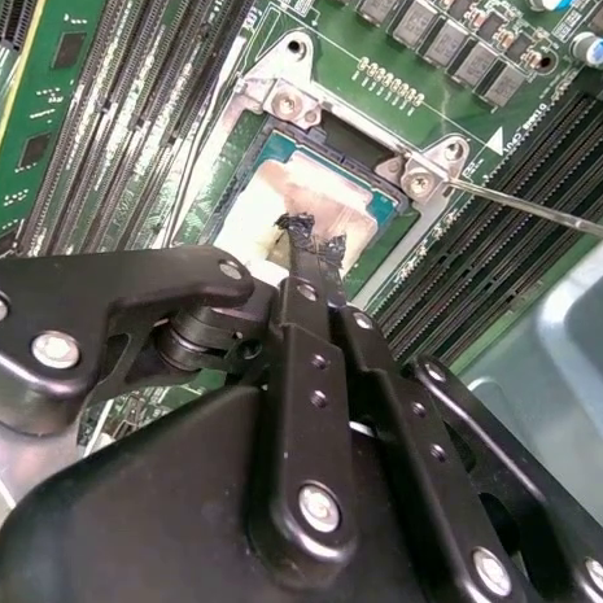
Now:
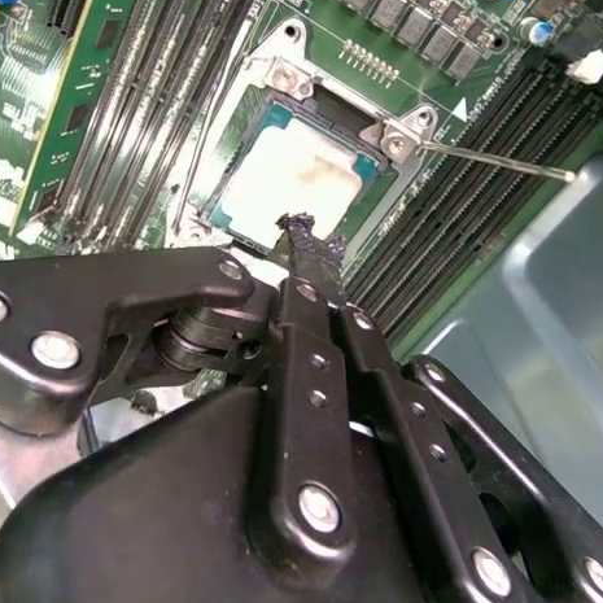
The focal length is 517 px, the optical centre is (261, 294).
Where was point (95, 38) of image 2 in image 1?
[51, 55]
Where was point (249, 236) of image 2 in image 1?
hidden
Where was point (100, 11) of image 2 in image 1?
[56, 22]
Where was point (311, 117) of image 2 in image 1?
[318, 149]
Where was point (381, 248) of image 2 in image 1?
[398, 298]
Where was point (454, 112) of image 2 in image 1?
[489, 143]
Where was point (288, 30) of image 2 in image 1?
[291, 46]
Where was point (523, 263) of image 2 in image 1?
[561, 315]
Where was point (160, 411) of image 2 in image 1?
hidden
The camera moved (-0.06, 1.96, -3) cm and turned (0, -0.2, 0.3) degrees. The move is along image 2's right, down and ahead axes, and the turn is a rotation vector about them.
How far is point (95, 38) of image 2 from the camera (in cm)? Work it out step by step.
Match in image 1: (51, 55)
Lens distortion: small
With the camera's turn undone = (51, 55) rotated by (0, 0.2, -0.3) degrees = (52, 56)
Disparity in x = 52 - 95 = -43 px
Pixels from centre = 52 - 261 = -209 px
Depth = (focal length × move right - pixels from centre × move ahead) / disparity = (517 × (-0.06) - (-209) × (-3)) / (-43) = (-31.02 - 627) / (-43) = -658.02 / (-43) = 15.3 cm
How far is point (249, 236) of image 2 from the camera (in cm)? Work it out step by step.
Match in image 1: hidden, so can't triangulate
Depth by eye ≈ 20.6 cm
